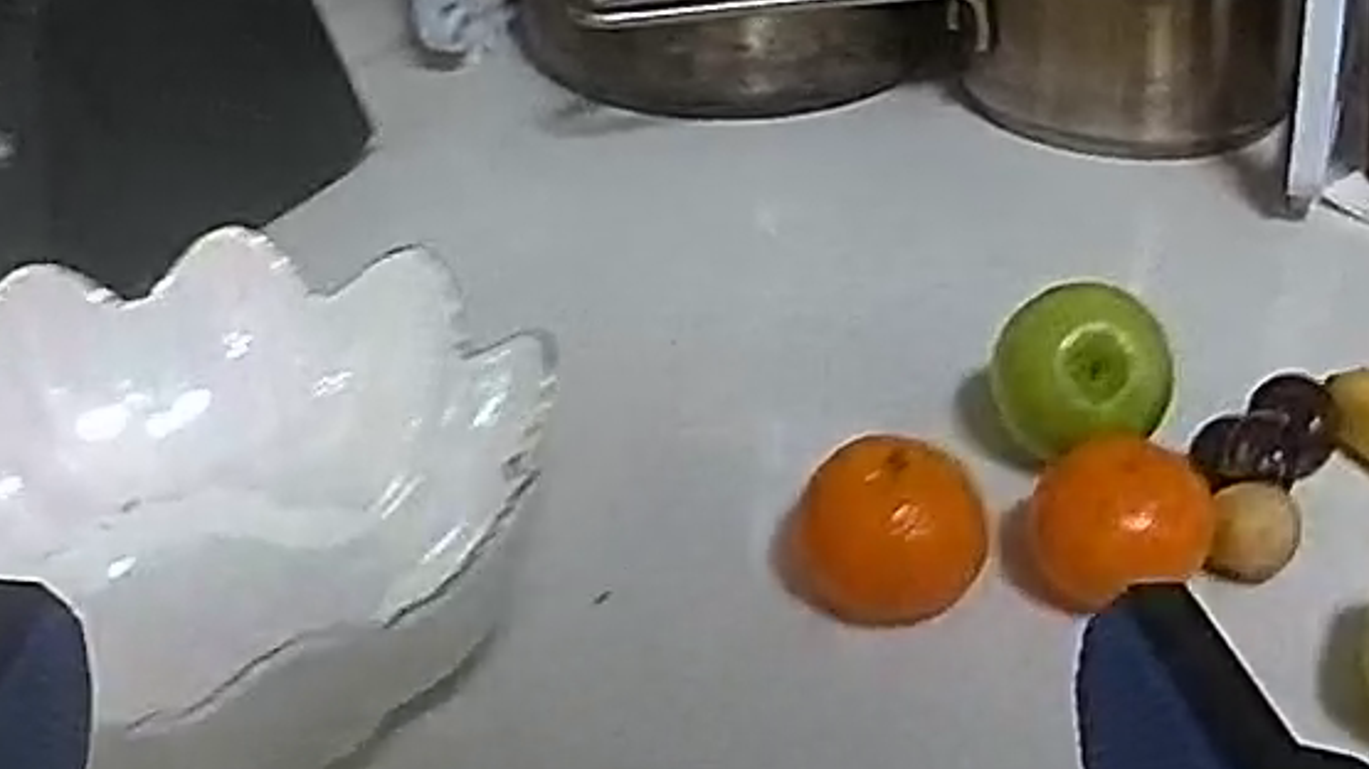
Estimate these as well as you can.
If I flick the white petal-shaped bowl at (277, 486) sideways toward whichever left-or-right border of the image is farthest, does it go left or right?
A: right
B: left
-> A
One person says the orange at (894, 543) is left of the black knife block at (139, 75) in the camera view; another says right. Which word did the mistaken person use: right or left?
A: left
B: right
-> A
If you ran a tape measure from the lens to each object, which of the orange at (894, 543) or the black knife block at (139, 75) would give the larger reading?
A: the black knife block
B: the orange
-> A
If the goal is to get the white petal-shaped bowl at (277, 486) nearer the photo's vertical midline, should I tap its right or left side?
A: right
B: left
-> B
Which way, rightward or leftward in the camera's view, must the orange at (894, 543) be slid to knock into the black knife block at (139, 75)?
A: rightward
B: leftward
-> B
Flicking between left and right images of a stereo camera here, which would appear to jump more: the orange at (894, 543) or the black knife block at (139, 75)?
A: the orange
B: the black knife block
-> A
